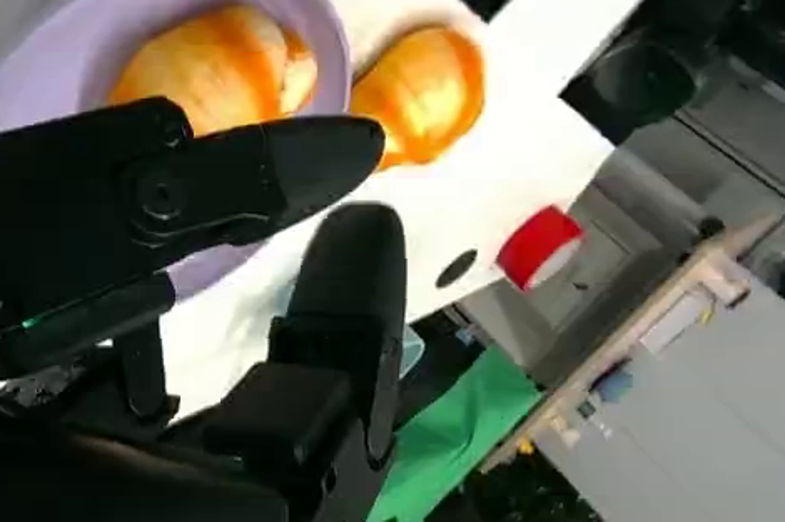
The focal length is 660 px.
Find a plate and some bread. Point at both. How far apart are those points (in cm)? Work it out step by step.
Plate: pixel (35, 60), depth ≈ 22.9 cm
Bread: pixel (421, 92), depth ≈ 35.4 cm
Gap across the image ≈ 16.3 cm
Depth gap = 35.4 - 22.9 = 12.5 cm
Distance = sqrt(gap across the image^2 + depth gap^2) = sqrt(16.3^2 + 12.5^2) = 20.5 cm
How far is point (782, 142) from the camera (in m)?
2.13
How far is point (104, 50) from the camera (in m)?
0.24
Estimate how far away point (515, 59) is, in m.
0.45
